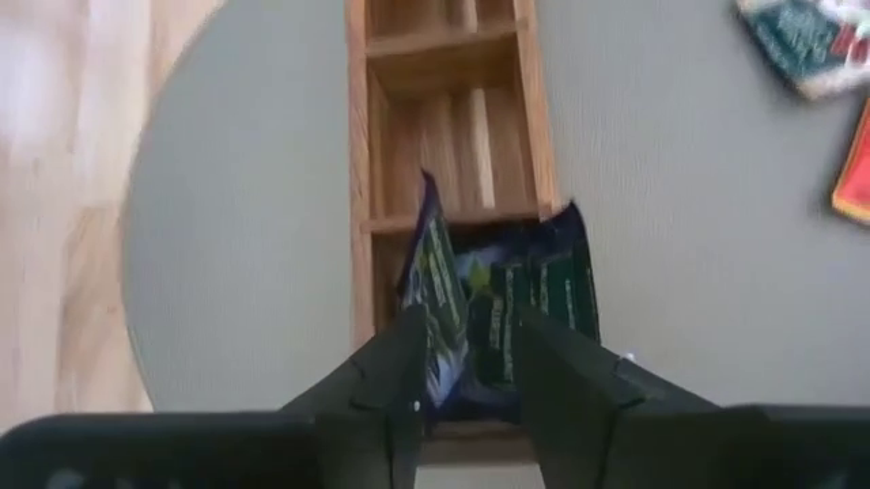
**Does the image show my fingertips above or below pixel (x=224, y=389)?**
above

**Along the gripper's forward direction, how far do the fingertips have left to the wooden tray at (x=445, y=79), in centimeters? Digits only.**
12.0

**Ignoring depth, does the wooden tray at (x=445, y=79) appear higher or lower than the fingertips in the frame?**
higher

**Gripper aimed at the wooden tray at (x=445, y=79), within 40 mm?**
no

